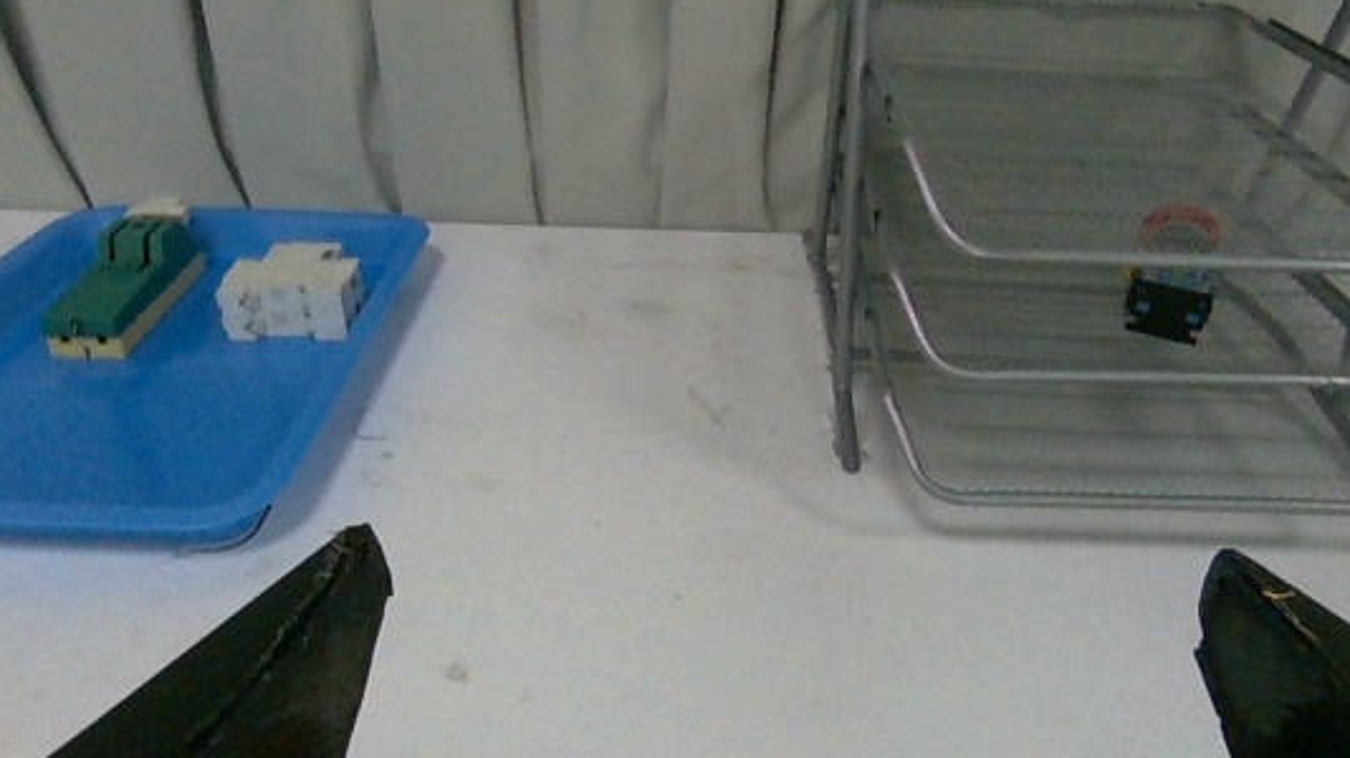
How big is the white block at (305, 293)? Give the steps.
Physical size ≈ 8.6 cm
Edges: (216, 293), (362, 293)
Size in pixels = 362 − 216 = 146 px
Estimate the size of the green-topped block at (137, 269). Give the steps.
Physical size ≈ 12.1 cm
Edges: (57, 358), (185, 218)
Size in pixels = √((185 − 57)² + (358 − 218)²) = 190 px
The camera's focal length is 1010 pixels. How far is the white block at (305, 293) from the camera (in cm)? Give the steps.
Distance from the camera = focal length × physical size ÷ size in pixels = 1010 × 8.6 ÷ 146 = 59.5 cm
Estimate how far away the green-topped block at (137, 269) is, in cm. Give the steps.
Distance from the camera = focal length × physical size ÷ size in pixels = 1010 × 12.1 ÷ 190 = 64.3 cm
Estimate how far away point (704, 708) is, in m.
0.400
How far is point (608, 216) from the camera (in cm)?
76.3
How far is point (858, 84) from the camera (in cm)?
51.3
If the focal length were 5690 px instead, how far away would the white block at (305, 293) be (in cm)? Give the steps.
Distance from the camera = focal length × physical size ÷ size in pixels = 5690 × 8.6 ÷ 146 = 335.2 cm
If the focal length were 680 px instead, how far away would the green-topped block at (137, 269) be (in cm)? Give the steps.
Distance from the camera = focal length × physical size ÷ size in pixels = 680 × 12.1 ÷ 190 = 43.3 cm
